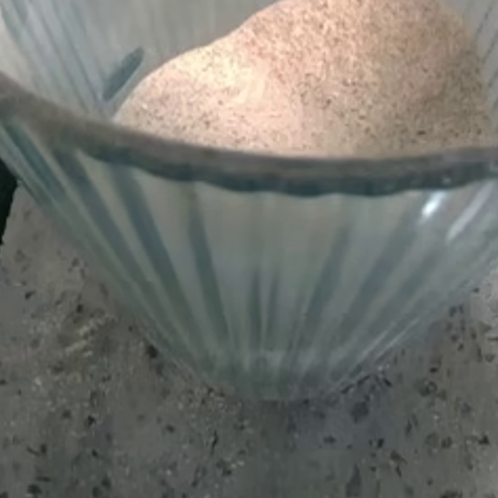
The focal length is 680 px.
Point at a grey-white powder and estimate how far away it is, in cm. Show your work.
Location: (343, 74)
Edges: (156, 70), (480, 70)
Apparent size = 480 - 156 = 324 px
Real size: about 6.7 cm
Depth = focal length * real size / apparent size = 680 * 6.7 / 324 = 14.1 cm
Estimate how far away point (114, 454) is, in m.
0.13
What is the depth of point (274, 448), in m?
0.13
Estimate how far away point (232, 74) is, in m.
0.15
